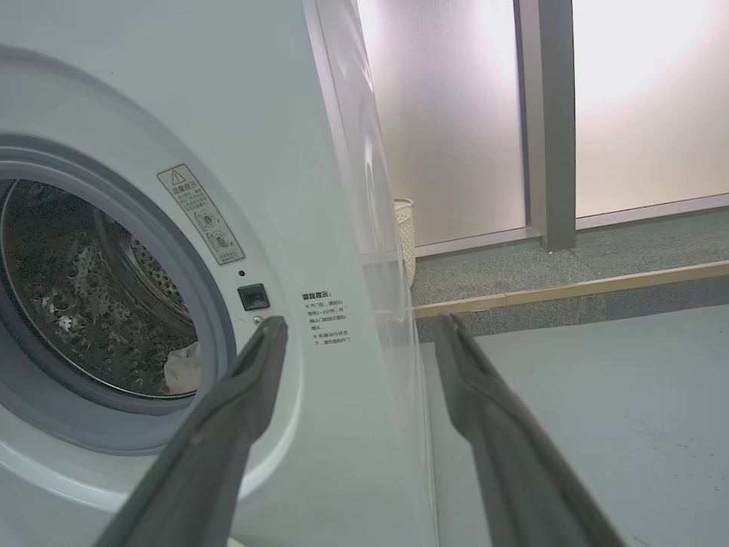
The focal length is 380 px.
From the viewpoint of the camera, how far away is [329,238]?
0.27m

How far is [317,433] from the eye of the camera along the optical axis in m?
0.34

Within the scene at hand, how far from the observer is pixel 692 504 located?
52.4cm

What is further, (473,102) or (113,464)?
(473,102)

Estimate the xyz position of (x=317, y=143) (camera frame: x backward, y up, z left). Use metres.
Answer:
(-0.241, 0.084, 0.031)

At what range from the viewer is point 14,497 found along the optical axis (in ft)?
1.49

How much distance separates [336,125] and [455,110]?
0.99m

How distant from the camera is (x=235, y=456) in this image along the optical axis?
7.2 cm

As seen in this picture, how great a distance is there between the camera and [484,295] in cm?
98.2

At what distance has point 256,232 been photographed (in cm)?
27.1

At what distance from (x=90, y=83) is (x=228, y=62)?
10.7cm

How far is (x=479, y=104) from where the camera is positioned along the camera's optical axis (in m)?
1.11

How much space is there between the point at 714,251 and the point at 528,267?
434 millimetres

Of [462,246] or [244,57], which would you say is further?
[462,246]

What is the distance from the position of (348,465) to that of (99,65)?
1.226ft

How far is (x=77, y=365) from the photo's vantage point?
19.04 inches

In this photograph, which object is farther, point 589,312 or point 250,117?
point 589,312

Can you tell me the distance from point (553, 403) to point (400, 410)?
559 millimetres

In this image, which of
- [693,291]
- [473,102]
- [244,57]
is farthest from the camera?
[473,102]

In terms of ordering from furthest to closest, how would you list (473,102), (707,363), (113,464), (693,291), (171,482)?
(473,102), (693,291), (707,363), (113,464), (171,482)

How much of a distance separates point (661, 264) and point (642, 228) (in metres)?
0.25

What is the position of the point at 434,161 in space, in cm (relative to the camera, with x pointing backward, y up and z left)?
(-118.9, 35.3, -21.8)

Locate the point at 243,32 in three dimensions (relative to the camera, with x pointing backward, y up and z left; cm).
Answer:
(-22.1, 14.5, 7.3)
